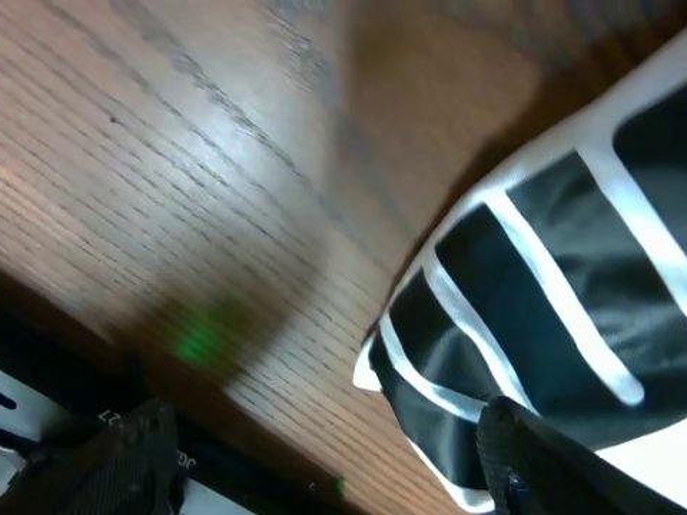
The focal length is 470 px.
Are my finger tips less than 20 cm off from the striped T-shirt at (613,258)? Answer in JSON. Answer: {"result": true}
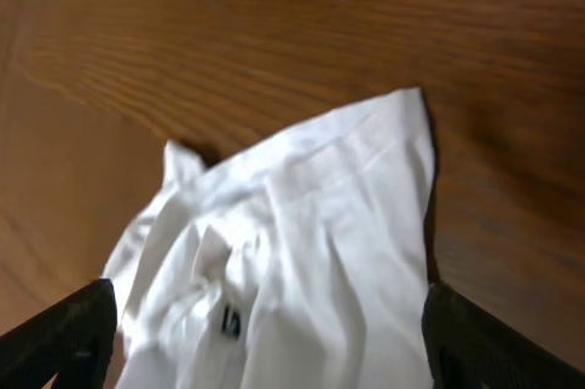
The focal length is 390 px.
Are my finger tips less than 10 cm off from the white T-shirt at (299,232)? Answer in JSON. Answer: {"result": false}
